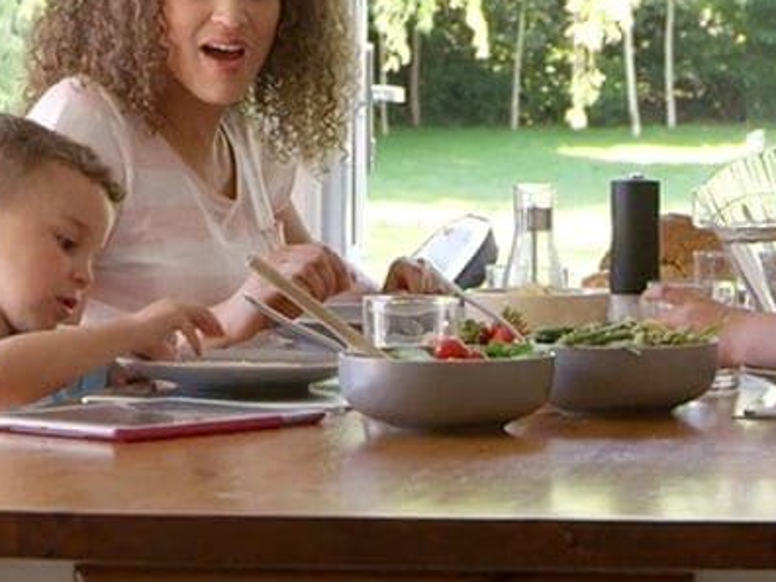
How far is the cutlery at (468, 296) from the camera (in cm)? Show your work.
Edges: (415, 261), (523, 337)
Actual span ≈ 11.7 cm
Apparent span = √((523 - 415)² + (337 - 261)²) = 132 px
Focal length ≈ 2600 px
Distance = focal length · actual span / apparent span = 2600 · 11.7 / 132 = 230.5 cm
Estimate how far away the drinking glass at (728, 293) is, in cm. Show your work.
Edges: (707, 249), (731, 392)
Actual span ≈ 13.0 cm
Apparent span = √((731 - 707)² + (392 - 249)²) = 145 px
Distance = focal length · actual span / apparent span = 2600 · 13.0 / 145 = 233.1 cm
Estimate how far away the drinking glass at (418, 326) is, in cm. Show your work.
Edges: (363, 322), (461, 322)
Actual span ≈ 7.0 cm
Apparent span = 461 - 363 = 98 px
Distance = focal length · actual span / apparent span = 2600 · 7.0 / 98 = 185.7 cm
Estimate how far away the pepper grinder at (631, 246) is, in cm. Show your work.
Edges: (633, 174), (633, 316)
Actual span ≈ 15.1 cm
Apparent span = 316 - 174 = 142 px
Distance = focal length · actual span / apparent span = 2600 · 15.1 / 142 = 276.5 cm
